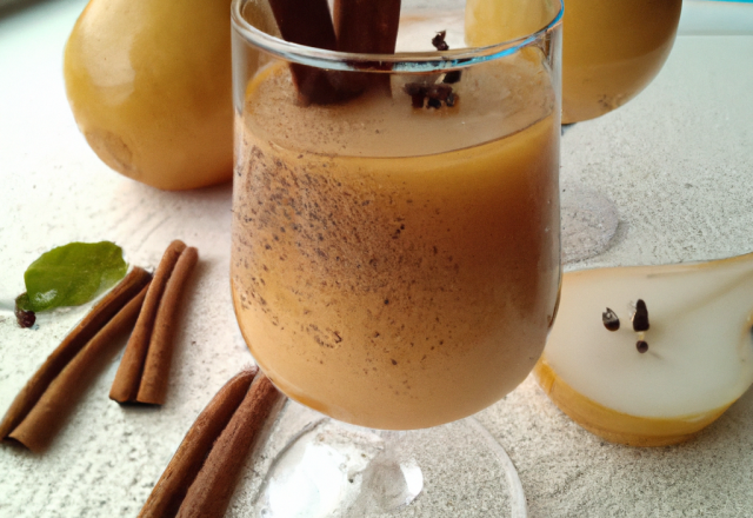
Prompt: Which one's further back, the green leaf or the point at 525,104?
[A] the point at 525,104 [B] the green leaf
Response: B

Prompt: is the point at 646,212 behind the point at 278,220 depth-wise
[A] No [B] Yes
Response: B

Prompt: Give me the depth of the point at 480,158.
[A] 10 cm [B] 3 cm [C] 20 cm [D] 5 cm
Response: C

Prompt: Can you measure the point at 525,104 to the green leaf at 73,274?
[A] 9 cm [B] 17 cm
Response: B

